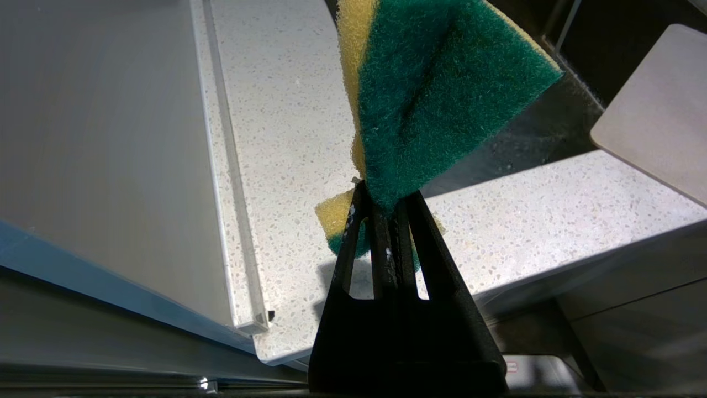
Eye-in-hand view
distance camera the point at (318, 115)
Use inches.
16.4 in from the camera.

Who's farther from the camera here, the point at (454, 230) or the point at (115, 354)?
The point at (454, 230) is further.

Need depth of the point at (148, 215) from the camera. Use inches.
I'd estimate 6.9 in.

